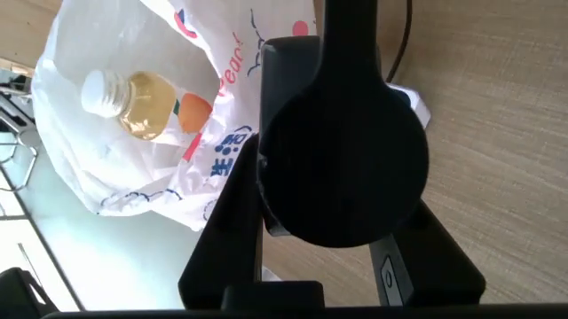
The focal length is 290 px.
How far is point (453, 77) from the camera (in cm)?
26.0
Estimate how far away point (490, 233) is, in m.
0.23
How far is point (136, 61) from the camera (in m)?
0.39
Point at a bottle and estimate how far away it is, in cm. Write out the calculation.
Location: (161, 113)
Opposite edges: (129, 132), (159, 75)
Apparent span = √((159 - 129)² + (132 - 75)²) = 64 px
Actual span ≈ 6.0 cm
Depth = focal length × actual span / apparent span = 290 × 6.0 / 64 = 27.2 cm
